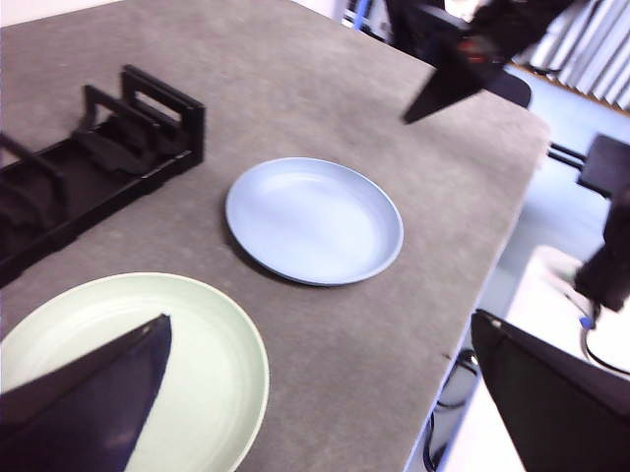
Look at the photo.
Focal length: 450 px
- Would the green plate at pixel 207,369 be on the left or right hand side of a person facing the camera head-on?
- Right
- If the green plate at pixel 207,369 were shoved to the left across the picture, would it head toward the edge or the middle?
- The edge
